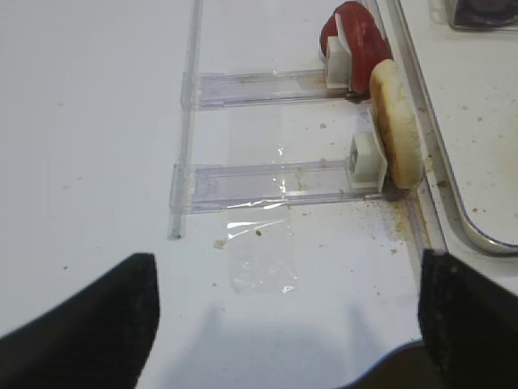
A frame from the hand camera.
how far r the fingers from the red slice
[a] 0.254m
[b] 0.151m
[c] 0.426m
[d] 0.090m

a

